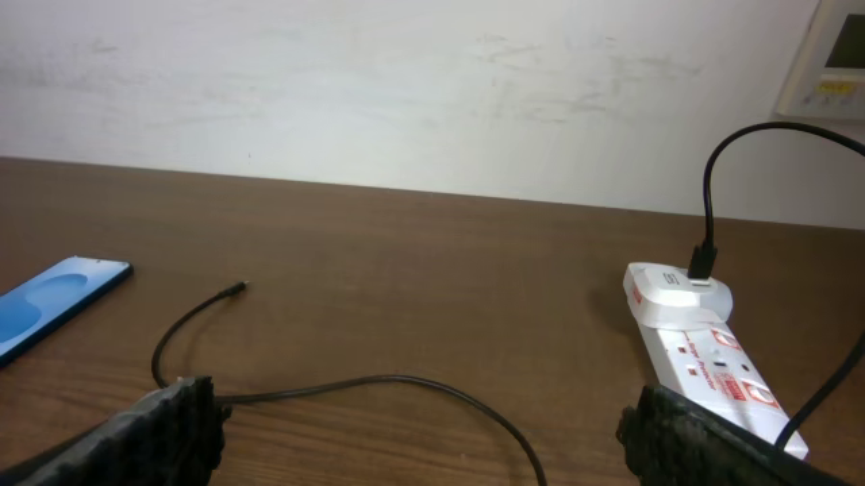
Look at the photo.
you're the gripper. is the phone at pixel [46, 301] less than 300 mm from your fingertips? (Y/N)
N
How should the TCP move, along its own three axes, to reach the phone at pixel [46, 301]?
left: 332 mm, down: 132 mm, forward: 246 mm
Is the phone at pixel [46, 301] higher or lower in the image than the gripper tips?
higher
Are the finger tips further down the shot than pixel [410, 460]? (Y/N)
N
